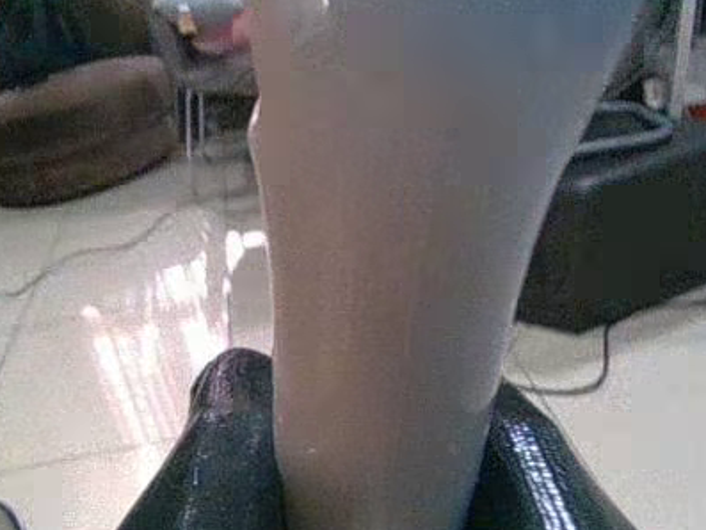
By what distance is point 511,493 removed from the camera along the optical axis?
0.067 meters

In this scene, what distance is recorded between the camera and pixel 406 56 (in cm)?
7.2

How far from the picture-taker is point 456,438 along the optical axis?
62 millimetres

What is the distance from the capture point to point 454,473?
0.212 ft

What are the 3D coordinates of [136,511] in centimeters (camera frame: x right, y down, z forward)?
(-2.0, 2.2, 6.3)

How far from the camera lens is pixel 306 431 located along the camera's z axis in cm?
6.3

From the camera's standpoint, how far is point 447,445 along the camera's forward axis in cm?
6.2

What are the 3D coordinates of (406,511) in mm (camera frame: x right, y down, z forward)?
(5, 22, 64)

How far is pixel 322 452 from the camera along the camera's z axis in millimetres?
62

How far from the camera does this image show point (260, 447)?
0.069 metres

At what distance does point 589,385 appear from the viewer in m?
1.201
